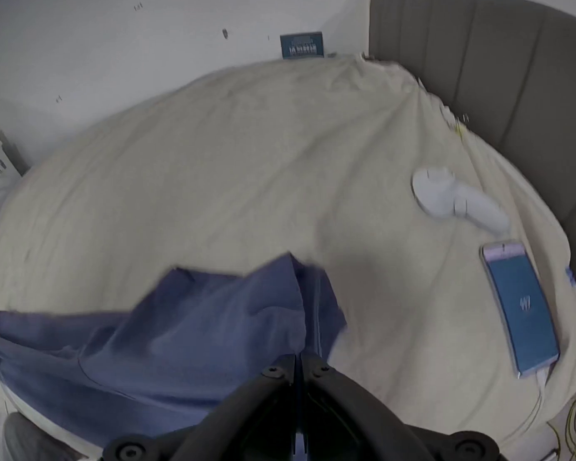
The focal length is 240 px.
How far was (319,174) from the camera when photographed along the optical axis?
11.56 inches

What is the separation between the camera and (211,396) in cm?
15.5

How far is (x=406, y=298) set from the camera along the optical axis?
0.190 metres

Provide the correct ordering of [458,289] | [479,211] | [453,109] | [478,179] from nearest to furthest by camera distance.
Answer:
1. [458,289]
2. [479,211]
3. [478,179]
4. [453,109]

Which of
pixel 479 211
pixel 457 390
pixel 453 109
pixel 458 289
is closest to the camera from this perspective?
pixel 457 390

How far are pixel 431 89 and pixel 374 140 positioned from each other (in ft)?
0.974

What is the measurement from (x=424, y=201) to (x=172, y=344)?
0.301 meters

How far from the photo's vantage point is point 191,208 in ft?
0.996

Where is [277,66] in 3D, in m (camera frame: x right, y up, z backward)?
(-0.046, 0.582, -0.717)

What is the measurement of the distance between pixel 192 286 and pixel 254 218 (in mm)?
103

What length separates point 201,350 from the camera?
177 millimetres

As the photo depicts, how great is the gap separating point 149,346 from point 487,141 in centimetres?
55.1

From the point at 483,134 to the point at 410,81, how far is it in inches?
9.18

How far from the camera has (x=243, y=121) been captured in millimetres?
435

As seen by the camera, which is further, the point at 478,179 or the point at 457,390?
the point at 478,179

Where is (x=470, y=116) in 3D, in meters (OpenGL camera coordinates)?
(0.326, 0.221, -0.317)

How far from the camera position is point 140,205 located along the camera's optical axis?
332mm

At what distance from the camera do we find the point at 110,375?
16.2 cm

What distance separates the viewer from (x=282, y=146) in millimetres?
347

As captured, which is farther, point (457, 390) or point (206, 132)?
point (206, 132)

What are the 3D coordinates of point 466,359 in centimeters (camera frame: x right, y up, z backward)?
(15.4, -10.8, -14.4)

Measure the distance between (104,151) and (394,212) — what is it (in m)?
0.735

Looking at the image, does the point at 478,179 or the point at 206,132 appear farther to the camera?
the point at 206,132
